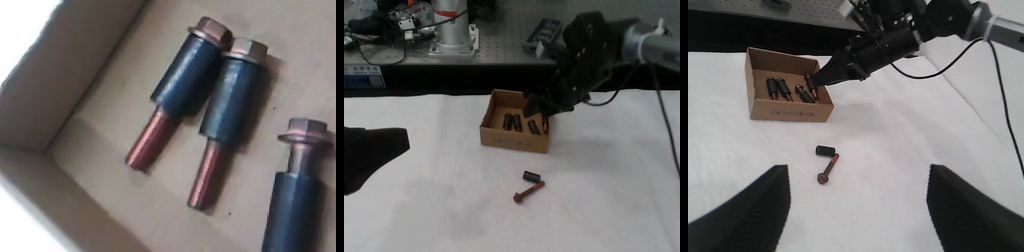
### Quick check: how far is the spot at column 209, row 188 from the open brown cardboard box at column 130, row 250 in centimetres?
approx. 4 centimetres

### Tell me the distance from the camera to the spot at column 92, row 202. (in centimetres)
approx. 24 centimetres

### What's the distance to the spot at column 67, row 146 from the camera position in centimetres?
approx. 25 centimetres

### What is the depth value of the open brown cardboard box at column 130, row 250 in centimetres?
approx. 21 centimetres

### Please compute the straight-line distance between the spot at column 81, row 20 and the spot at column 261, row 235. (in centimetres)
approx. 12 centimetres

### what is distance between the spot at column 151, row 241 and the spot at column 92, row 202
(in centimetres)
approx. 4 centimetres

